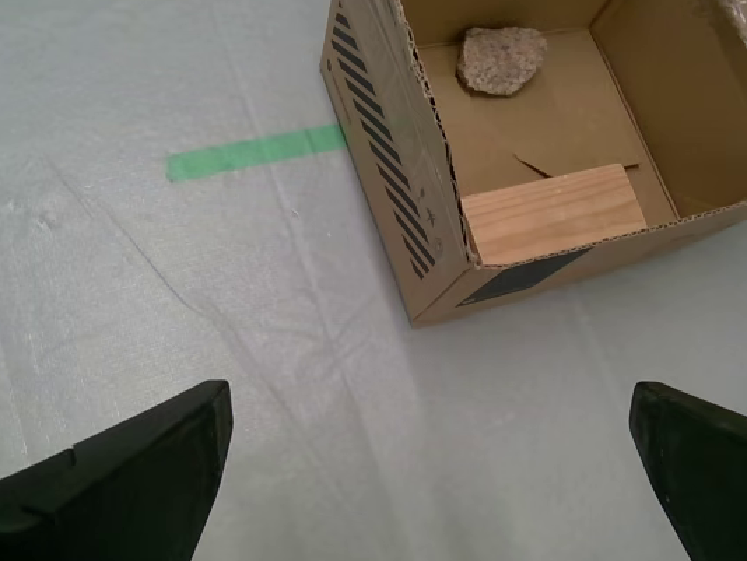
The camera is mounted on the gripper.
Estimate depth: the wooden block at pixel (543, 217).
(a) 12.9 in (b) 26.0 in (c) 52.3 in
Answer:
(a)
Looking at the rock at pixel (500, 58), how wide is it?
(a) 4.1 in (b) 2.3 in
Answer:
(b)
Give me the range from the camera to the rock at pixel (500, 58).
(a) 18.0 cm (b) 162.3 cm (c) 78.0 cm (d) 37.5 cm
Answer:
(d)
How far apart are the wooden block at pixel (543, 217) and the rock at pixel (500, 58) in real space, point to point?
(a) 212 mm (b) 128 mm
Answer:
(b)
